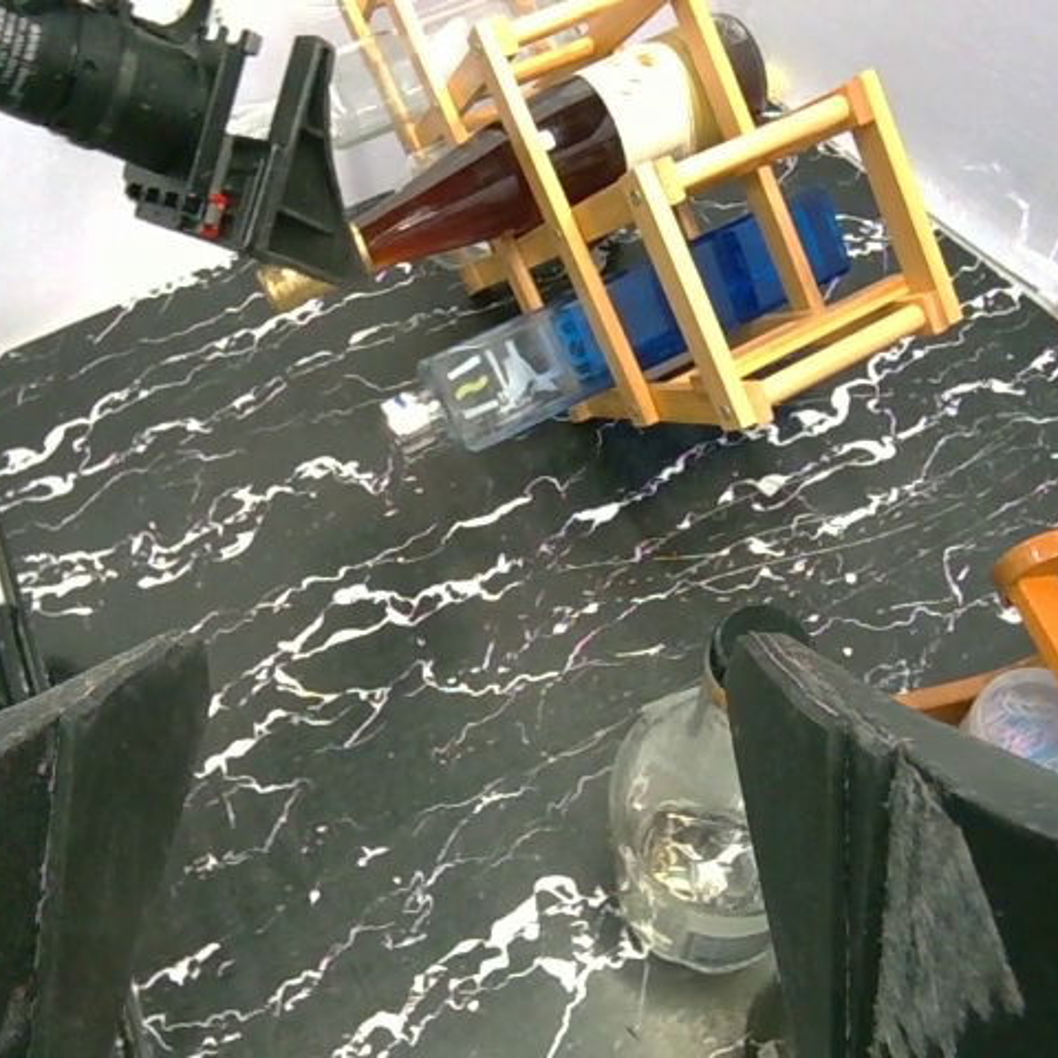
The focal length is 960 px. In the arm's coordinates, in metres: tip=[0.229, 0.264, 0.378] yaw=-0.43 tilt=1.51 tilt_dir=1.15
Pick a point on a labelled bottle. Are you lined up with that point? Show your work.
Labelled bottle: at (521, 373)
Where the gripper would land if lowered vertically: (575, 1040)
Error right in the picture ~ -0.012 m
Error up in the picture ~ 0.336 m
Picture right, in the arm's axes = (cos(yaw), sin(yaw)) = (cos(-0.43), sin(-0.43)) = (0.909, -0.417)
Picture up, in the arm's axes = (-sin(yaw), cos(yaw)) = (0.417, 0.909)
Move = error right * picture right + error up * picture up = -0.012 * (0.909, -0.417) + 0.336 * (0.417, 0.909) = (0.129, 0.310) m
Target = tip + move = (0.229, 0.264) + (0.129, 0.310) = (0.358, 0.574) m
Distance to move = sqrt(0.129**2 + 0.310**2) = 0.336 m
Lined up (within 0.02 m)? 0.336 >= 0.02, so no
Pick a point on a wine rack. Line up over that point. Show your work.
Wine rack: at (818, 336)
Where the gripper would land if lowered vertically: (575, 1040)
Error right in the picture ~ 0.138 m
Error up in the picture ~ 0.278 m
Picture right, in the arm's axes = (cos(yaw), sin(yaw)) = (cos(-0.43), sin(-0.43)) = (0.909, -0.417)
Picture up, in the arm's axes = (-sin(yaw), cos(yaw)) = (0.417, 0.909)
Move = error right * picture right + error up * picture up = 0.138 * (0.909, -0.417) + 0.278 * (0.417, 0.909) = (0.241, 0.195) m
Target = tip + move = (0.229, 0.264) + (0.241, 0.195) = (0.470, 0.459) m
Distance to move = sqrt(0.241**2 + 0.195**2) = 0.310 m
Lined up before the move (within 0.02 m)? 0.310 >= 0.02, so no
